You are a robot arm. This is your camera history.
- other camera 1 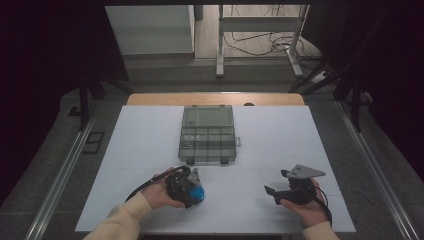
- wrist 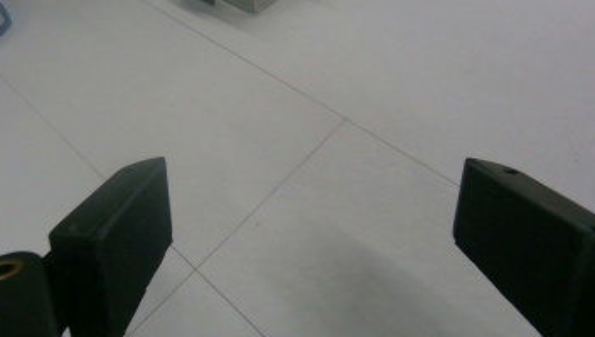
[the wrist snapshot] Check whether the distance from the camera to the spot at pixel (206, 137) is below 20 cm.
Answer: Yes.
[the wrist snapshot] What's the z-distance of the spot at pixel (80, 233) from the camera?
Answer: 6.0 cm.
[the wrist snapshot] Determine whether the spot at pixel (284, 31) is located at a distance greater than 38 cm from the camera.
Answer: No.
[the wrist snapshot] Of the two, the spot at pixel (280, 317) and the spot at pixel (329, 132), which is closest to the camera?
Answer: The spot at pixel (280, 317).
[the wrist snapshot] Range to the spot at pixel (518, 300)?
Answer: 8.2 cm.
